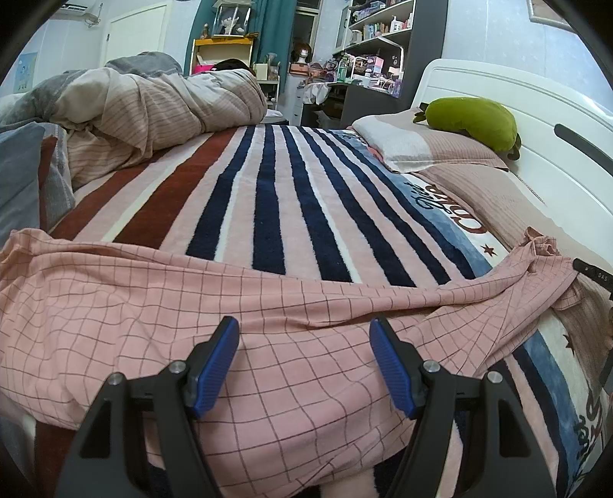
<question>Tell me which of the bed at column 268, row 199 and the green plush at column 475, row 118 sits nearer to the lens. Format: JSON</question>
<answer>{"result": "bed"}</answer>
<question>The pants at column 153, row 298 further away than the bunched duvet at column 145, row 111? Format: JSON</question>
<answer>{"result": false}</answer>
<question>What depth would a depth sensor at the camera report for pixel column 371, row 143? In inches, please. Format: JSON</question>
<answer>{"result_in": 29.0}</answer>
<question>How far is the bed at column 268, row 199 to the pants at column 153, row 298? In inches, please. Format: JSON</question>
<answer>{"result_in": 9.1}</answer>
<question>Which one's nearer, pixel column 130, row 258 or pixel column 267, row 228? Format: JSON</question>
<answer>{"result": "pixel column 130, row 258"}</answer>
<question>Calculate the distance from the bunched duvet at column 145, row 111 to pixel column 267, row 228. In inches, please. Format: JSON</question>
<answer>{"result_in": 16.2}</answer>
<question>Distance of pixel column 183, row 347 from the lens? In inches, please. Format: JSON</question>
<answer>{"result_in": 5.2}</answer>
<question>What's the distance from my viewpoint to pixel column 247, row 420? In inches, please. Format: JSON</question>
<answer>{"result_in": 3.8}</answer>
